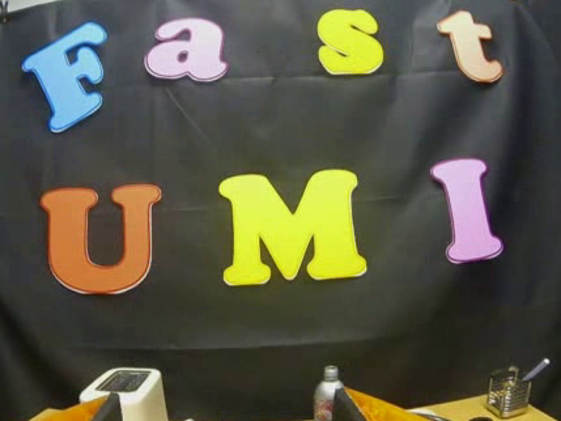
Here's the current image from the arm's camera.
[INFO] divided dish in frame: No
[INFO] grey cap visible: Yes
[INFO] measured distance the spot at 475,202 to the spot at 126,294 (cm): 93.2
